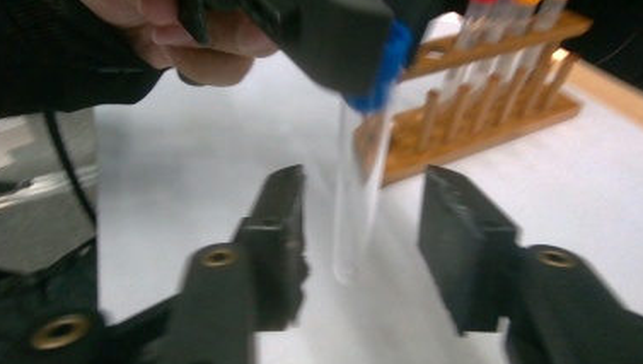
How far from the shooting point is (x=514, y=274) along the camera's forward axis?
72 millimetres

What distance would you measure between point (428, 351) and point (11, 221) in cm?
136.4

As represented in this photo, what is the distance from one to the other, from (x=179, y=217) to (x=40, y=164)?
1.344 m

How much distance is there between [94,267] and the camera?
0.317 meters

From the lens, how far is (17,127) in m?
1.367

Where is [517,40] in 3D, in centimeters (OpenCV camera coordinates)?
(16.9, -12.2, 31.2)

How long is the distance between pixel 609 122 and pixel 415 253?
27.3cm

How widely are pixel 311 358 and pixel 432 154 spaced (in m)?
0.190

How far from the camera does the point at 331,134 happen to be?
35.9cm

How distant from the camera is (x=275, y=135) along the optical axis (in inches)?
14.10

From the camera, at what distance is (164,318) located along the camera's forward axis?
2.64 inches

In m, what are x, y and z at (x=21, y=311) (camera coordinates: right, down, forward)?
(-0.226, 0.098, 0.281)

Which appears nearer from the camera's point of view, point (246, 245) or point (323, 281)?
point (246, 245)

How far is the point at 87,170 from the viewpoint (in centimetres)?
125.6

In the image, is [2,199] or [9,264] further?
[2,199]

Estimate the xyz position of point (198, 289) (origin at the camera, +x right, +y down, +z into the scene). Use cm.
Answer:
(-2.1, 1.8, 6.4)

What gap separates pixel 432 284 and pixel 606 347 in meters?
0.208

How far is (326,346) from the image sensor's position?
0.728 ft

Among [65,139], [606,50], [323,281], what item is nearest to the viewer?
[323,281]

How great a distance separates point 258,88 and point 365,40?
36.2cm

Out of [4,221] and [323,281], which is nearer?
[323,281]

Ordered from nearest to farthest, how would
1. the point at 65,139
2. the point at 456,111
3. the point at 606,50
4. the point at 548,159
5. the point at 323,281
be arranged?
the point at 323,281, the point at 456,111, the point at 548,159, the point at 606,50, the point at 65,139

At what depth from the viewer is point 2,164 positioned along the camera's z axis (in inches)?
51.40
